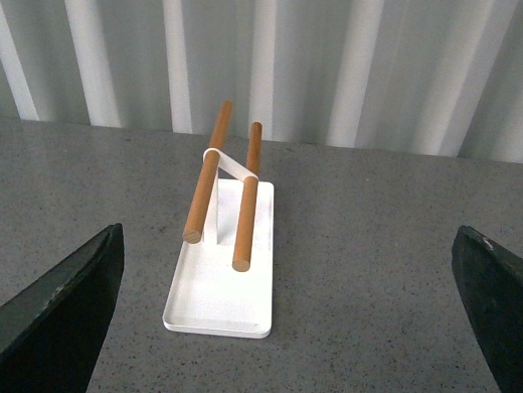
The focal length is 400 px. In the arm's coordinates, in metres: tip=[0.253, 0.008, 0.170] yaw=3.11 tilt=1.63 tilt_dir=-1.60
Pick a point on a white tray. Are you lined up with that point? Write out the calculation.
White tray: pixel (223, 287)
Going straight down, the gripper lands: below the picture
Offset right in the picture ~ -0.028 m
Offset up in the picture ~ 0.244 m
Picture right, in the arm's axes = (cos(yaw), sin(yaw)) = (cos(3.11), sin(3.11)) = (-1.000, 0.032)
Picture up, in the arm's axes = (-sin(yaw), cos(yaw)) = (-0.032, -1.000)
Move = offset right * picture right + offset up * picture up = -0.028 * (-1.000, 0.032) + 0.244 * (-0.032, -1.000) = (0.020, -0.245) m
New position = tip + move = (0.253, 0.008) + (0.020, -0.245) = (0.273, -0.237) m
Length of the move = sqrt(0.020**2 + (-0.245)**2) = 0.246 m
Lined up (within 0.02 m)? 0.246 >= 0.02, so no
